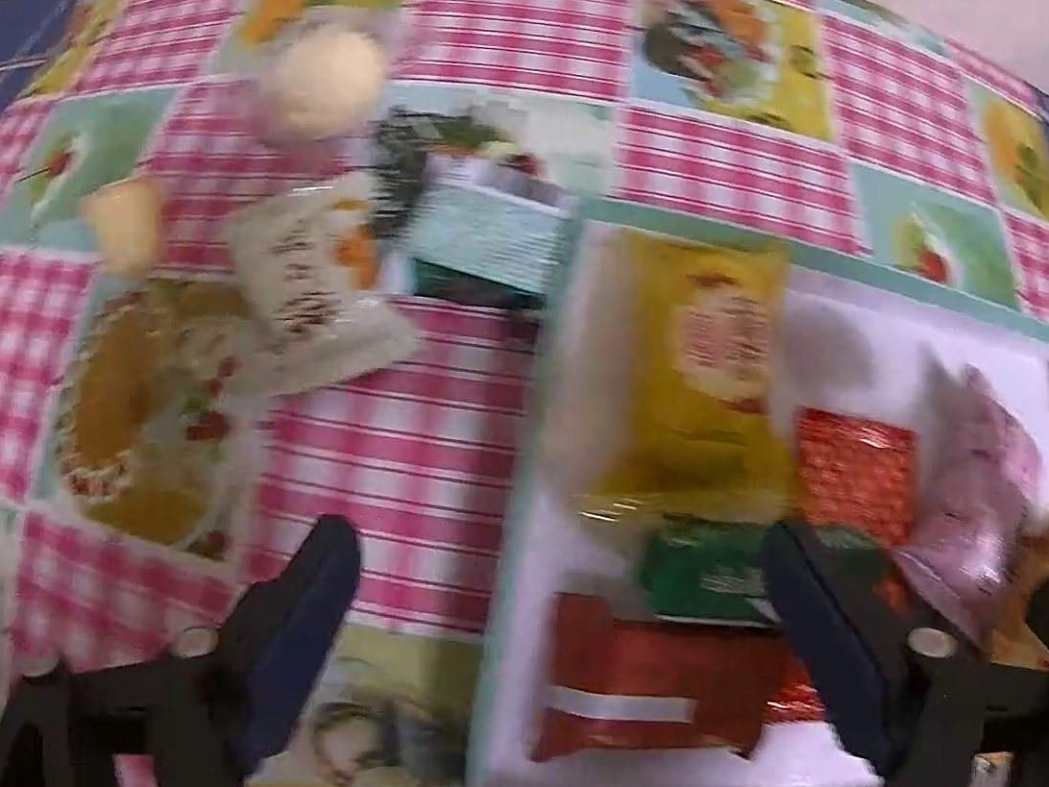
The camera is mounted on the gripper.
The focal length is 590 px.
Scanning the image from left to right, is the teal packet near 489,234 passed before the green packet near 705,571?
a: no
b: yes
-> b
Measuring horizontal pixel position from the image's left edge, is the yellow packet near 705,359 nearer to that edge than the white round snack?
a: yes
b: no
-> b
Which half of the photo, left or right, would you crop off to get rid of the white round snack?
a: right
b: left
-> b
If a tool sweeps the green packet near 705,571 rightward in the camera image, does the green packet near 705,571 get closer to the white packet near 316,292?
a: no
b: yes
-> a
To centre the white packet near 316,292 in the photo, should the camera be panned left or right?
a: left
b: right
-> a
